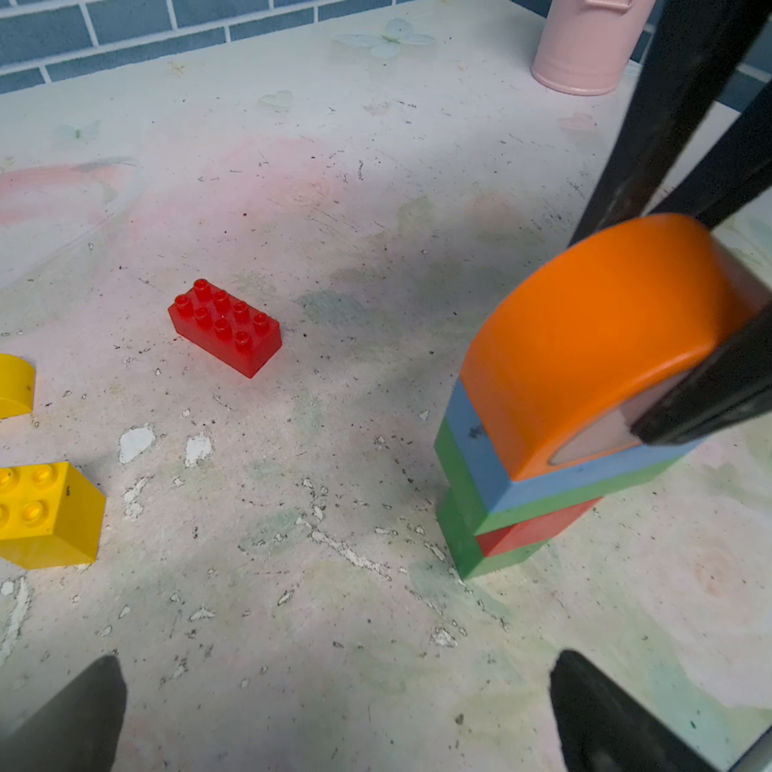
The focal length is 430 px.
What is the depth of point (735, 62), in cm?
7.6
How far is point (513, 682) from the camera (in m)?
0.182
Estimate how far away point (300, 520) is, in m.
0.217
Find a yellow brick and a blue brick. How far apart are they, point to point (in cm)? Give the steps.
Yellow brick: at (39, 521), depth: about 17.5 cm
Blue brick: at (47, 33), depth: about 46.8 cm
Gap in the image plane: about 46.6 cm
Depth gap = 46.8 - 17.5 = 29.3 cm
Distance = sqrt(gap in the image plane^2 + depth gap^2) = sqrt(46.6^2 + 29.3^2) = 55.0 cm
